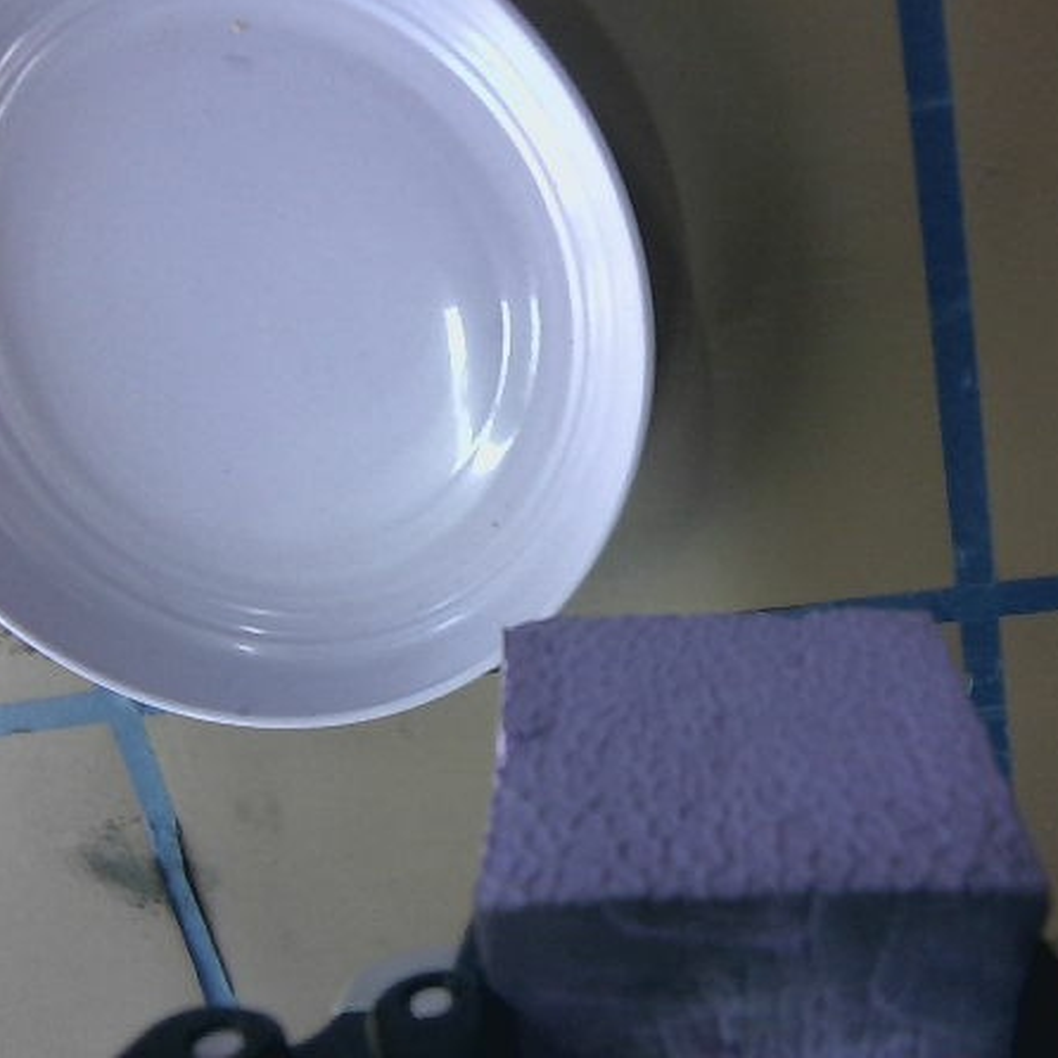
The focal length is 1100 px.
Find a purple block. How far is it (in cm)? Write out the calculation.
Location: (762, 850)
Edges: (489, 835), (1022, 831)
Size in the image = sqrt((1022 - 489)**2 + (835 - 831)**2) = 533 px
Real size ~ 5.4 cm
Distance = focal length * real size / size in the image = 1100 * 5.4 / 533 = 11.1 cm
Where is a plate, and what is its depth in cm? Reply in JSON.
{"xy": [266, 333], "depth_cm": 27.0}
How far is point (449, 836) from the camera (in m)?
0.316
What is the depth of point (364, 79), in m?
0.248
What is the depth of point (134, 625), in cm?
28.6
